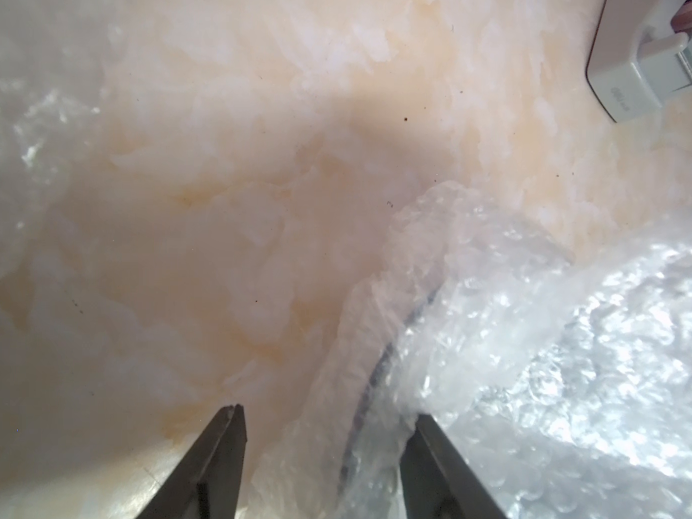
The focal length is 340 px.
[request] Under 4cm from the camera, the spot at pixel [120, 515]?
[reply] No
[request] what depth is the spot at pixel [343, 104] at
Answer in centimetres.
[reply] 14
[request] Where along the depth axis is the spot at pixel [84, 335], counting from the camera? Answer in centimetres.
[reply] 10
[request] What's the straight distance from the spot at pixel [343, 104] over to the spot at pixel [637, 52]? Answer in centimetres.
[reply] 20
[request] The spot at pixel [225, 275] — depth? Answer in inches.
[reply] 5
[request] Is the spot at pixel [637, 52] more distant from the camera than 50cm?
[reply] No
